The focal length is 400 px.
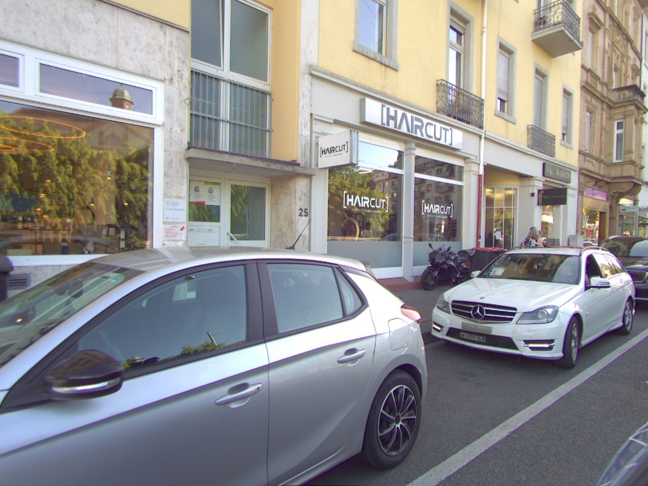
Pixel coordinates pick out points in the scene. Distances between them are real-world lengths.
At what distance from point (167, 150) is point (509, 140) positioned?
37.2 feet

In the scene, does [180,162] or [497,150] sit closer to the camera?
[180,162]

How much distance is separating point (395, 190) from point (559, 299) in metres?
5.74

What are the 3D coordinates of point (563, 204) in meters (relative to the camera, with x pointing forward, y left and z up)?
(17.85, -10.52, 1.62)

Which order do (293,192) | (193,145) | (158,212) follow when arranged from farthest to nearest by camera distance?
(293,192)
(193,145)
(158,212)

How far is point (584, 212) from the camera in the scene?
18.6 m

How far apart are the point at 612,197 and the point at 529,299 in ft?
69.2

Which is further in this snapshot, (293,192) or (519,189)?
(519,189)

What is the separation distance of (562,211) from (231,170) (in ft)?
52.4

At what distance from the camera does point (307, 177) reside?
7818 mm

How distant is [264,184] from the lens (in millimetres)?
8207

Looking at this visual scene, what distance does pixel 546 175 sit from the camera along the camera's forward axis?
15.6m

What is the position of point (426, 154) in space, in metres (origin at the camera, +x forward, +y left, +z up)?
(10.71, -2.71, 2.28)

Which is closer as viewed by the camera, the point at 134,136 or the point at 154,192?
the point at 154,192

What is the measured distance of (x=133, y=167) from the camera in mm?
7336

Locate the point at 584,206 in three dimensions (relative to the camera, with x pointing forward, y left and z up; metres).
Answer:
(18.62, -11.95, 1.63)

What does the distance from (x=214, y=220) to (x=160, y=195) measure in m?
1.52

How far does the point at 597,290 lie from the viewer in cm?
557

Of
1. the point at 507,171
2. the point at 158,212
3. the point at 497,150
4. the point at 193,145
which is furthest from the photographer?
the point at 507,171

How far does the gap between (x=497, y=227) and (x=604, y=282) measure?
12.9 meters

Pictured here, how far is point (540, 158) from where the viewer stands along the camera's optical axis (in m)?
15.2

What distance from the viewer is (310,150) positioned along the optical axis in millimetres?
7825

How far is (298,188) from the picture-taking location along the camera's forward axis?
7689 mm
